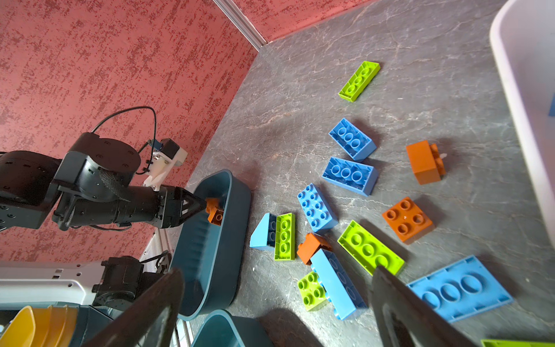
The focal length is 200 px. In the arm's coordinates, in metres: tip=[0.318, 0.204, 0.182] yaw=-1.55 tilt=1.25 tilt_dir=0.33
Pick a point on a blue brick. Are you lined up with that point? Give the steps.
Blue brick: at (461, 291)
Spot straight below the gripper: (385, 303)
Gap right in the picture ≈ 0.064 m
Gap up in the picture ≈ 0.004 m
Picture right, in the arm's axes = (cos(yaw), sin(yaw)) = (cos(-1.55), sin(-1.55)) = (0.021, -1.000)
Picture up, in the arm's axes = (-sin(yaw), cos(yaw)) = (1.000, 0.021)
Move = gap right × picture right + gap up × picture up = 0.064 × (0.021, -1.000) + 0.004 × (1.000, 0.021) = (0.005, -0.064) m
Target = tip + move = (0.318, 0.204) + (0.005, -0.064) = (0.323, 0.140) m
Distance to move = √(0.005² + (-0.064)²) = 0.064 m
Lined up (within 0.02 m)? 0.064 ≥ 0.02, so no
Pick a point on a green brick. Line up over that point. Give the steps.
Green brick: at (359, 242)
Spot straight below the gripper: (385, 303)
Gap right in the picture ≈ -0.005 m
Gap up in the picture ≈ 0.054 m
Picture right, in the arm's axes = (cos(yaw), sin(yaw)) = (cos(-1.55), sin(-1.55)) = (0.021, -1.000)
Picture up, in the arm's axes = (-sin(yaw), cos(yaw)) = (1.000, 0.021)
Move = gap right × picture right + gap up × picture up = -0.005 × (0.021, -1.000) + 0.054 × (1.000, 0.021) = (0.054, 0.006) m
Target = tip + move = (0.318, 0.204) + (0.054, 0.006) = (0.372, 0.210) m
Distance to move = √(0.054² + 0.006²) = 0.054 m
Lined up to begin with (within 0.02 m)? 0.054 ≥ 0.02, so no
